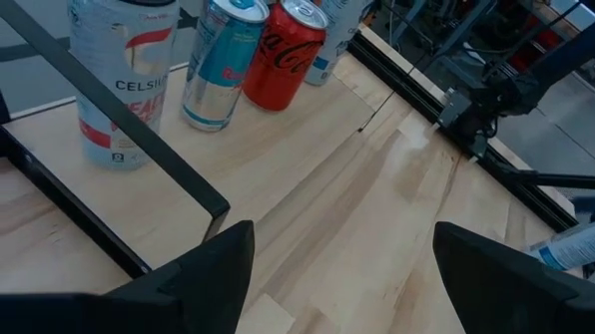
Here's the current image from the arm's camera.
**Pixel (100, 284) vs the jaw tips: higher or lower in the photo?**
lower

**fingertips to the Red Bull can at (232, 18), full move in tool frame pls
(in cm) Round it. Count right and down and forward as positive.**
(-8, -9, 18)

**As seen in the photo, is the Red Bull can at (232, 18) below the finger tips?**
no

